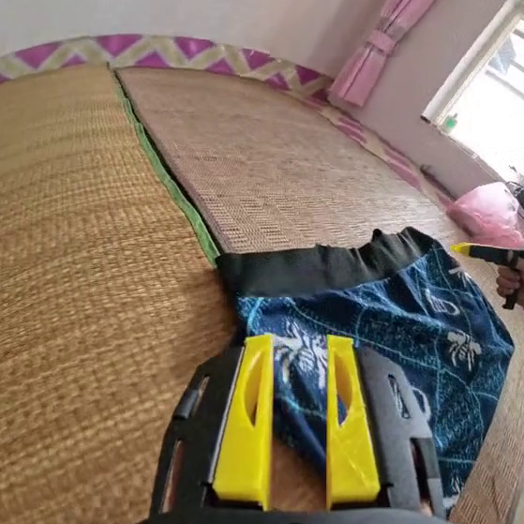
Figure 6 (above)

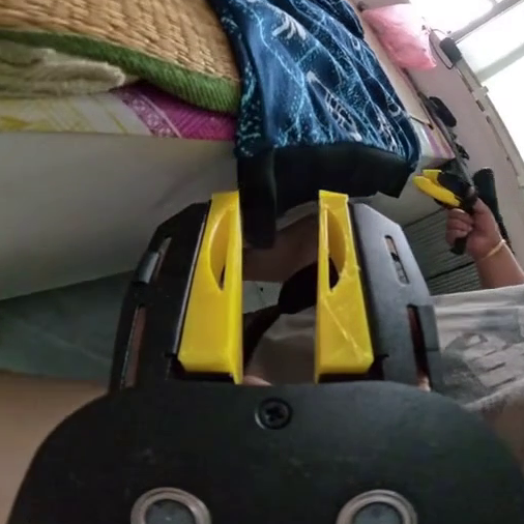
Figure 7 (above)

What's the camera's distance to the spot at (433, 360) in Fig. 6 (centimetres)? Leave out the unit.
38.0
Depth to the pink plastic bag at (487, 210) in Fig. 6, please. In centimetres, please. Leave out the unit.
111.4
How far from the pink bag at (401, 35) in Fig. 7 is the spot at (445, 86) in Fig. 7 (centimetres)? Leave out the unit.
79.1
